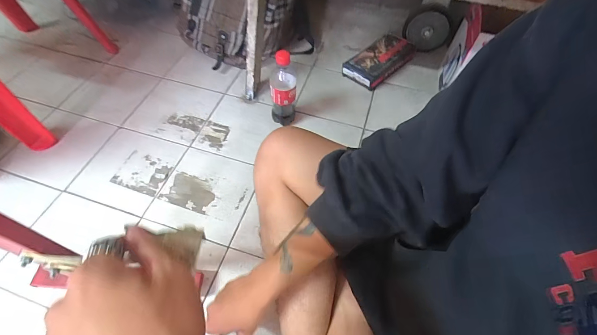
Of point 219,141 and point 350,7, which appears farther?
point 350,7

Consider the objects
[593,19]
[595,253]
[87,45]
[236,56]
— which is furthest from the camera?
[87,45]

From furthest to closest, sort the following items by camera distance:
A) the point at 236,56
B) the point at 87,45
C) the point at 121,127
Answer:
1. the point at 87,45
2. the point at 236,56
3. the point at 121,127

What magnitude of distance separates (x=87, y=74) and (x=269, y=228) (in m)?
0.76

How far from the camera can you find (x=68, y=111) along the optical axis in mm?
735

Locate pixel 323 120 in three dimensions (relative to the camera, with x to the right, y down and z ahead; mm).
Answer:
(66, -123, 771)

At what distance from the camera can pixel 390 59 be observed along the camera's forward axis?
83.8 centimetres

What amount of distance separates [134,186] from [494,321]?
66.3cm

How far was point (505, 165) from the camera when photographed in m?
0.25

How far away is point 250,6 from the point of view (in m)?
0.64

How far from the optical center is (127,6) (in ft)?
2.72

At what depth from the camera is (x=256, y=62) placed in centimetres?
74.2

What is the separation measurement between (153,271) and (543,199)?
11.70 inches

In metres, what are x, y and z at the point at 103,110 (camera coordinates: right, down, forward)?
(-0.501, -0.147, 0.761)

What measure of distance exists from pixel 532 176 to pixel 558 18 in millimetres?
115

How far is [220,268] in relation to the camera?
0.57m

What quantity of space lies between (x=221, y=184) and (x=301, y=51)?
0.50m

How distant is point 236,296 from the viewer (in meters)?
0.42

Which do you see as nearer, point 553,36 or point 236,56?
point 553,36

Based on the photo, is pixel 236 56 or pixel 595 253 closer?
pixel 595 253

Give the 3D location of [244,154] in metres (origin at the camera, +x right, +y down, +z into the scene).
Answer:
(-0.129, -0.030, 0.708)

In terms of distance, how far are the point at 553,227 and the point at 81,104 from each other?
0.94 meters

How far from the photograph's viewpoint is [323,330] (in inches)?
17.17
